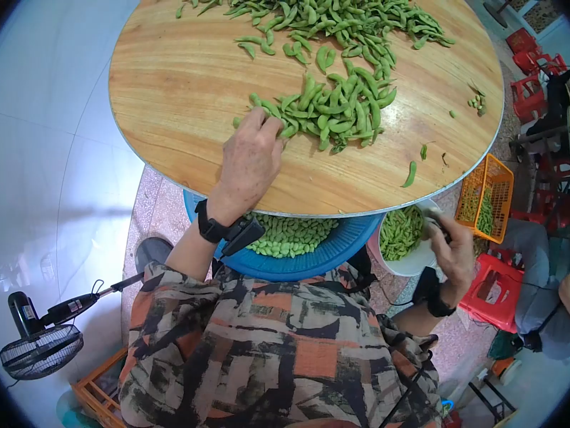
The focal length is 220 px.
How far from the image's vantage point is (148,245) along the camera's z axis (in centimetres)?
117.5

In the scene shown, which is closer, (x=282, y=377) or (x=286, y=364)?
(x=282, y=377)

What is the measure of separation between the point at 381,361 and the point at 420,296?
0.17m

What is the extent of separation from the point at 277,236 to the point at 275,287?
14.5 centimetres

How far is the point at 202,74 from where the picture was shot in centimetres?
33.5

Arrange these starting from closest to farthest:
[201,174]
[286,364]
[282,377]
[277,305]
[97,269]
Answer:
1. [282,377]
2. [286,364]
3. [277,305]
4. [201,174]
5. [97,269]

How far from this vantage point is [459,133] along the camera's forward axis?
0.983ft

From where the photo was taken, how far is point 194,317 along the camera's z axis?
0.28 meters

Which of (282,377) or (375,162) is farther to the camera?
(375,162)

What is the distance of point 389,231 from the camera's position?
0.84m

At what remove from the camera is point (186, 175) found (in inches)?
13.65

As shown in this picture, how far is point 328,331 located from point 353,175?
23.4 centimetres

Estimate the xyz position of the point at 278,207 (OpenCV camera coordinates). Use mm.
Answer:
(-9, -10, 338)

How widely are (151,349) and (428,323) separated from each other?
43.2cm

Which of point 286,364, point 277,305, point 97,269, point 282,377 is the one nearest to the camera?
point 282,377

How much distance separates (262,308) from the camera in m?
0.29

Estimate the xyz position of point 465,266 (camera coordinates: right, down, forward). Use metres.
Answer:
(0.264, 0.080, 0.231)

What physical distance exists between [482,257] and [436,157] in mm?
1295

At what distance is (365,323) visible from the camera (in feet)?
0.93

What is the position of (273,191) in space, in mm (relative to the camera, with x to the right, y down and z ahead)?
(-17, -35, 338)

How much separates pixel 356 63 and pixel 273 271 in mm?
408

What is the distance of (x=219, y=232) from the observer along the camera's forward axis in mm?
285

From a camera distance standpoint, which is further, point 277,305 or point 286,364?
point 277,305
